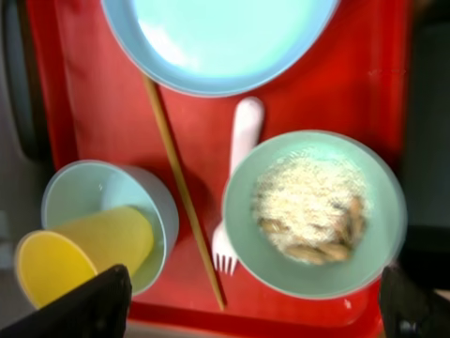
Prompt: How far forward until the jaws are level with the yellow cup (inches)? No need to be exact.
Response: 4 in

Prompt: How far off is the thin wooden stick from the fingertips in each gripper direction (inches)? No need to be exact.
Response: 3 in left / 1 in up / 8 in forward

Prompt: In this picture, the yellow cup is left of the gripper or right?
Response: Left

